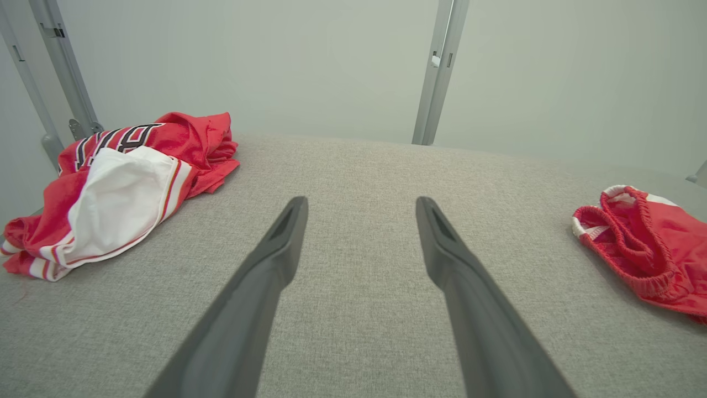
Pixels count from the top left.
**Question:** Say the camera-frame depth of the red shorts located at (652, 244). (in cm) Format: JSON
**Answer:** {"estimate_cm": 23.7}

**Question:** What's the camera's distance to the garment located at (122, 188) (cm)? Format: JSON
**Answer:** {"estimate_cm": 24.1}

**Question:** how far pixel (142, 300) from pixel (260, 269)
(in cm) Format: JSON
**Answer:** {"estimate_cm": 20.0}

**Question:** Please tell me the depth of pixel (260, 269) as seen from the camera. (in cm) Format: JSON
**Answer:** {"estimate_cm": 7.2}

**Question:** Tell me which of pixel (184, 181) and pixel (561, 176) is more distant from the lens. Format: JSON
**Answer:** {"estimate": "pixel (561, 176)"}

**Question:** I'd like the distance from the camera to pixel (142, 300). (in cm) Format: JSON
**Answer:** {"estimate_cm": 20.2}

